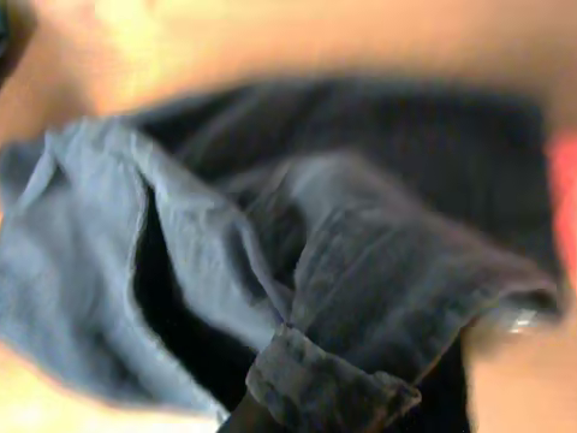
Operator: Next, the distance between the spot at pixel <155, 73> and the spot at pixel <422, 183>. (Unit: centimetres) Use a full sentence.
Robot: The distance of the spot at pixel <155, 73> from the spot at pixel <422, 183> is about 28.1 centimetres.
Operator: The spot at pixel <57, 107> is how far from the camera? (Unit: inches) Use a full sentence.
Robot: In this image, the depth of the spot at pixel <57, 107> is roughly 17.2 inches.
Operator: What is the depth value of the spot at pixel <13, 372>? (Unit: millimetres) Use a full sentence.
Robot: Along the camera's viewing axis, the spot at pixel <13, 372> is 409 millimetres out.
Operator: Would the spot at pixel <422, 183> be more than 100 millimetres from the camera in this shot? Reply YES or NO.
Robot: YES
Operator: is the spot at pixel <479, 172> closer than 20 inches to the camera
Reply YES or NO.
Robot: YES
